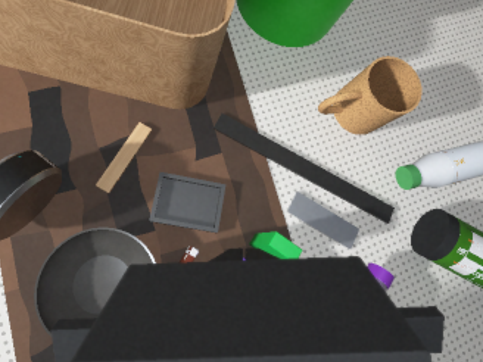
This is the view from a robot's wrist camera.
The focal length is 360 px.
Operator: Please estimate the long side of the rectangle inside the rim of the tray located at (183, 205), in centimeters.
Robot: about 6.5 centimetres
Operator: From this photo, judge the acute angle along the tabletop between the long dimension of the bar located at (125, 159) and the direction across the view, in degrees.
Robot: about 61 degrees
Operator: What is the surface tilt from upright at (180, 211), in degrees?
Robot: about 90 degrees
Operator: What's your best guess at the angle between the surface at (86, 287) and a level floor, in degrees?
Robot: about 0 degrees
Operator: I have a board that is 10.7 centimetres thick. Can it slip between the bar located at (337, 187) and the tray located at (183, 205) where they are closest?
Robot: no
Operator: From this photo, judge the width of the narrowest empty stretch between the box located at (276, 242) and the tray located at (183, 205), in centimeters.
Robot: about 3.9 centimetres
